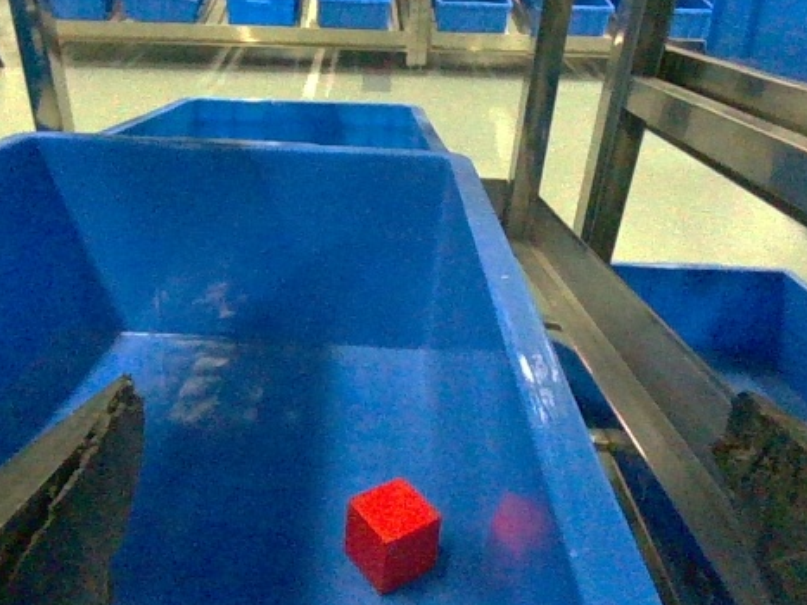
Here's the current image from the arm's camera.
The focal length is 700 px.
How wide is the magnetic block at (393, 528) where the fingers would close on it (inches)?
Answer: 1.9 inches
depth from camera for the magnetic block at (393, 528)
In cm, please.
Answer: 34.7 centimetres
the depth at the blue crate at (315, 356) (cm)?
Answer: 57.0 centimetres
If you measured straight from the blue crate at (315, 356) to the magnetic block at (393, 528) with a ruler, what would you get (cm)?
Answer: 23.6 centimetres
